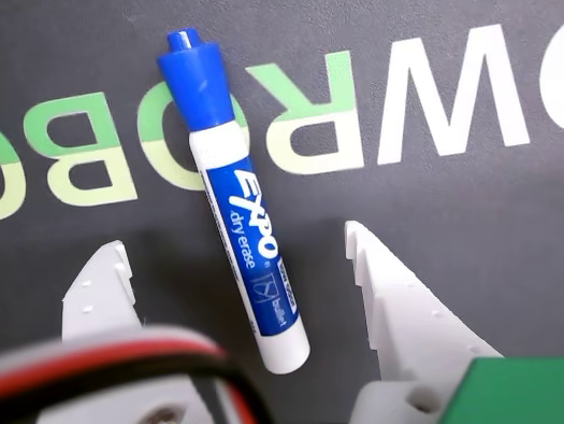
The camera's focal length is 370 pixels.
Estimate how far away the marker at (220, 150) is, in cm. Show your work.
Real size ~ 12.1 cm
Opposite edges: (181, 31), (293, 370)
Apparent size = sqrt((293 - 181)**2 + (370 - 31)**2) = 357 px
Distance = focal length * real size / apparent size = 370 * 12.1 / 357 = 12.5 cm
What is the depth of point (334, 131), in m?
0.127
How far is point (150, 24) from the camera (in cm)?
11.9
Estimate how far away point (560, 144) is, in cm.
12.5
